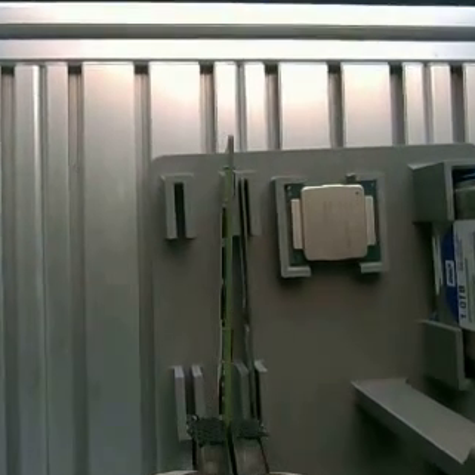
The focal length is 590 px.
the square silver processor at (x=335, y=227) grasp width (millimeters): 37
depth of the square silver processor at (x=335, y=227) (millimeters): 336
